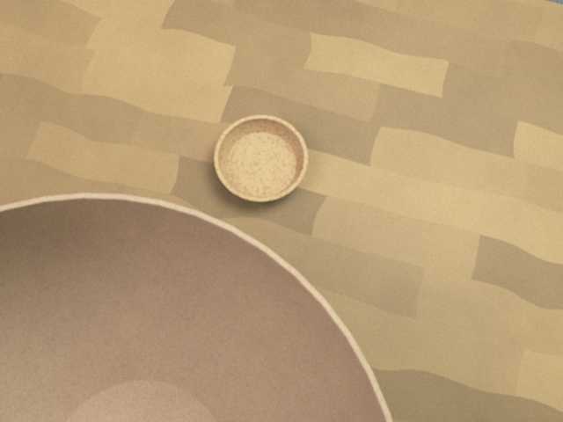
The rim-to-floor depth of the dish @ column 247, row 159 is 1 cm.
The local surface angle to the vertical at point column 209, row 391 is 54°.
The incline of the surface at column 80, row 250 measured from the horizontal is 69°.
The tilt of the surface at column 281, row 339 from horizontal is 58°.
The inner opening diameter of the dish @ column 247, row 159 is 5 cm.
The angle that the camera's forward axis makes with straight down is 18°.
